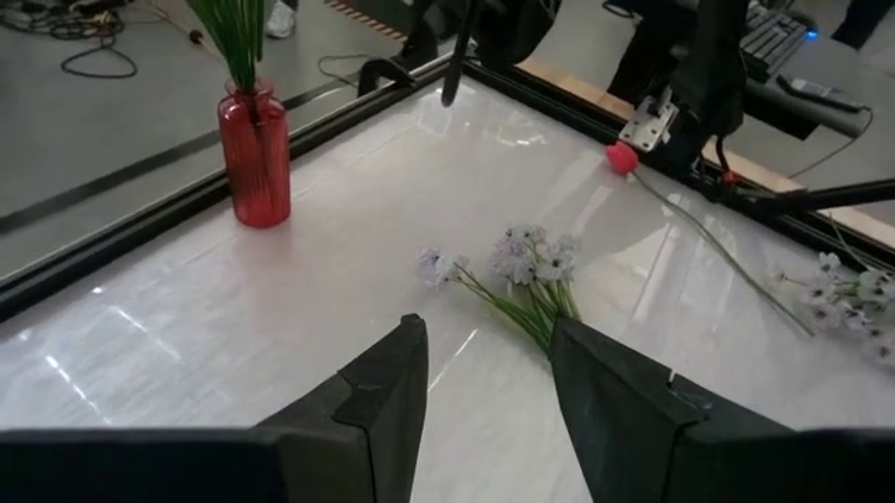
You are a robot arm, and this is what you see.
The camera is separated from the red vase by 0.341 meters.
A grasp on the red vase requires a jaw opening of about 0.053 meters.
